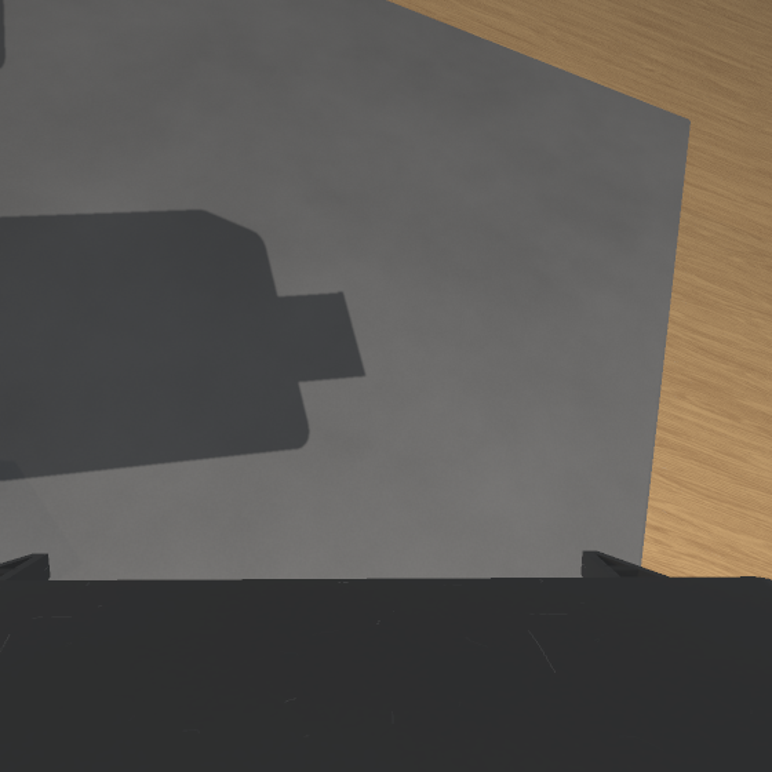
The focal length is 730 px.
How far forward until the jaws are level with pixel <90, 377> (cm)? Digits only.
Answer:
11.3
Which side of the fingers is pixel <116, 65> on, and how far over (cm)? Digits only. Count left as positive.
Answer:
10.3
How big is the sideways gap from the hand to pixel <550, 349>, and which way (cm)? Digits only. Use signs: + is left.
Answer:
-8.6
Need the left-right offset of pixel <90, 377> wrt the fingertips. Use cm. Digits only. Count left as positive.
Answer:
8.6
